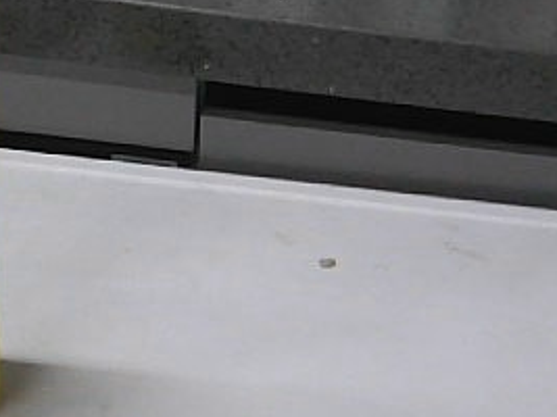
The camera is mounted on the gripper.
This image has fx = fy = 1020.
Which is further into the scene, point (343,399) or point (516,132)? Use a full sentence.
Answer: Out of point (343,399) and point (516,132), the one further from the camera is point (516,132).
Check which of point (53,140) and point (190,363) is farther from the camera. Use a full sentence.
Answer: Of point (53,140) and point (190,363), the one sitting further away is point (53,140).
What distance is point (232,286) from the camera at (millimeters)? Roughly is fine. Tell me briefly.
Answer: By my estimate, point (232,286) is 487 mm from the camera.
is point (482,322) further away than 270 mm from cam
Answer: yes
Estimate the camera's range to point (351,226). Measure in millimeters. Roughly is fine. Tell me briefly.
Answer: Measured from the camera, point (351,226) is 549 mm away.
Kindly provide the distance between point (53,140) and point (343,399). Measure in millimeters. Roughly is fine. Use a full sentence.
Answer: Taking depth into account, point (53,140) and point (343,399) are 278 mm apart.
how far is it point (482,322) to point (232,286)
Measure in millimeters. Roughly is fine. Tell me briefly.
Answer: From point (482,322) to point (232,286) it is 119 mm.
